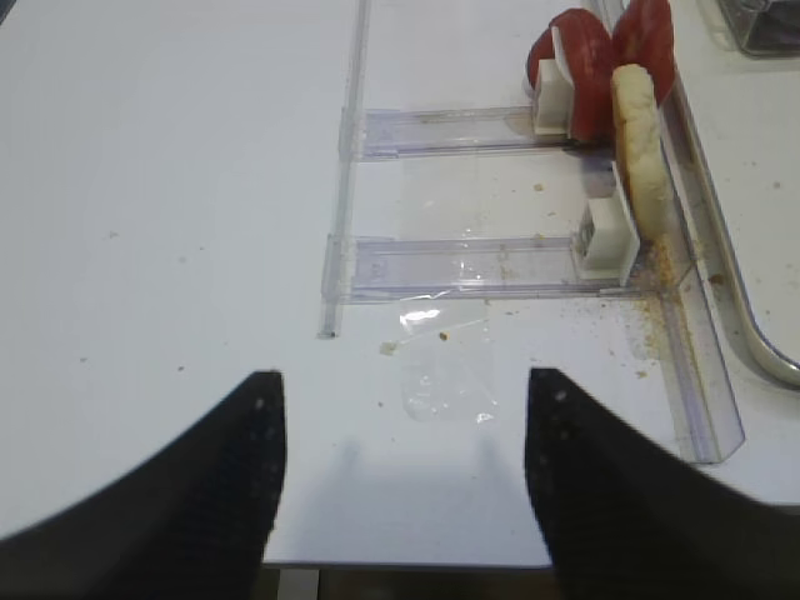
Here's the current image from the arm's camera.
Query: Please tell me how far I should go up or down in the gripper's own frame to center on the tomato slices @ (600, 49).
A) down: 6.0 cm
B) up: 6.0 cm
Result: B
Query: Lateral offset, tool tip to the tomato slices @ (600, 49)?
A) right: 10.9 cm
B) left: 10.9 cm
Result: A
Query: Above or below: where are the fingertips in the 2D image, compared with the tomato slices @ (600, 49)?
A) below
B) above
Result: A
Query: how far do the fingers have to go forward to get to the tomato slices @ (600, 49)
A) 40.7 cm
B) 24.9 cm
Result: B
